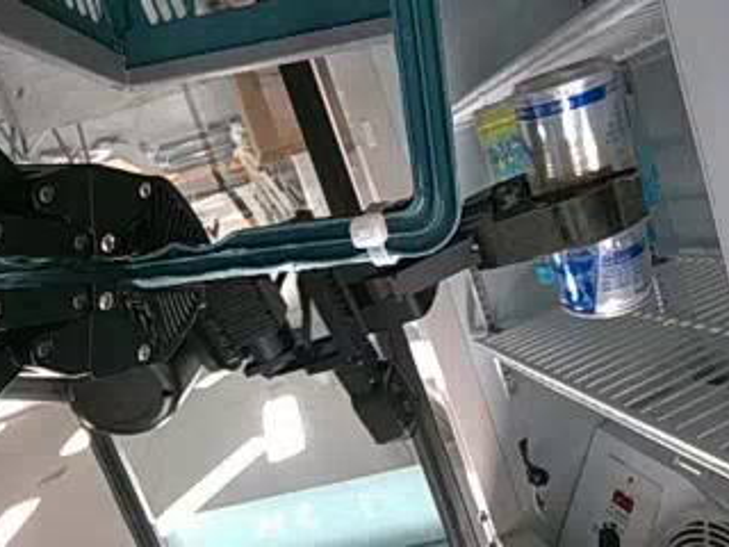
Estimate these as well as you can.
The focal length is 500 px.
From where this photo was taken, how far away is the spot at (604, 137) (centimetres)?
Estimated at 26.7 centimetres.
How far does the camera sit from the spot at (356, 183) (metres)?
Depth: 1.206 metres.
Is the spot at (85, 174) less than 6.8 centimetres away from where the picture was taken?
nope
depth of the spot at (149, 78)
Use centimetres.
The spot at (149, 78) sits about 34.2 centimetres away.
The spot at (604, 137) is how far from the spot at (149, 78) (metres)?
About 0.298 metres, straight-line.
